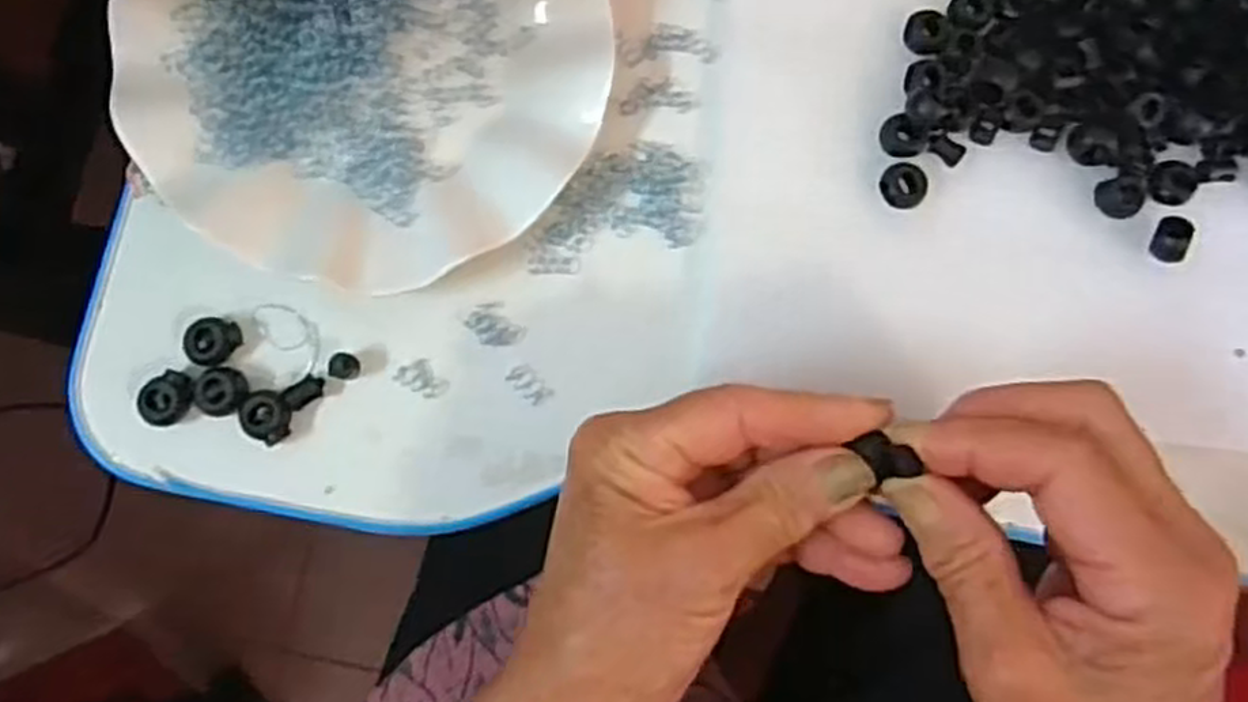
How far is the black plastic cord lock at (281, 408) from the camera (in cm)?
35.1
